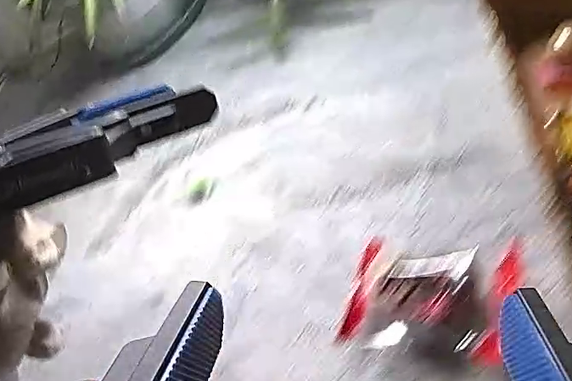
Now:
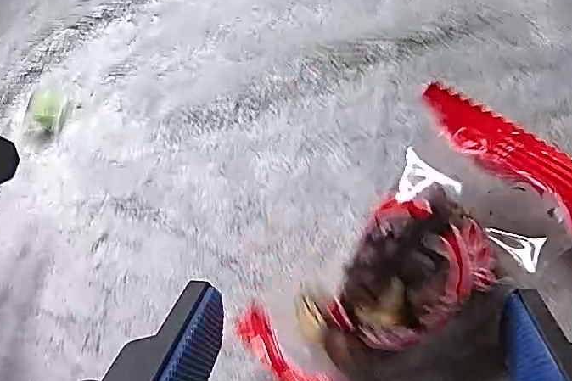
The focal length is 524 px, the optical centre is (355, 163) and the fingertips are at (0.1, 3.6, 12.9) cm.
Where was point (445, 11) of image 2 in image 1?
[463, 145]
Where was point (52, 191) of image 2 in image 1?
[201, 236]
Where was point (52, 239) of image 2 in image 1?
[200, 266]
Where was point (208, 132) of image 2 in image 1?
[313, 209]
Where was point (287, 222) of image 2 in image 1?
[358, 266]
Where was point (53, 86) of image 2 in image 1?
[203, 166]
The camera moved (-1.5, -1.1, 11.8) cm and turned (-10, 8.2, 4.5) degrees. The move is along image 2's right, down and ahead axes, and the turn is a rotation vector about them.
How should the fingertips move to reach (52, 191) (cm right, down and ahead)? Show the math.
Match in image 1: (201, 236)
Lens distortion: too large to triangulate
Depth by eye ≈ 19.8 cm
Right of the camera ≈ -13.0 cm
Down from the camera ≈ 1.2 cm
Offset = (right, down, depth) − fingertips = (-13.0, 1.2, 19.8) − (0.1, 3.6, 12.9) = (-13.1, -2.4, 6.9) cm
Between the fingers? no
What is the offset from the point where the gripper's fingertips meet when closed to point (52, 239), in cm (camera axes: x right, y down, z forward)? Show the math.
Match in image 1: (200, 266)
Lens distortion: too large to triangulate
Depth by eye ≈ 18.6 cm
Right of the camera ≈ -12.4 cm
Down from the camera ≈ 3.1 cm
Offset = (right, down, depth) − fingertips = (-12.4, 3.1, 18.6) − (0.1, 3.6, 12.9) = (-12.5, -0.5, 5.7) cm
Between the fingers? no
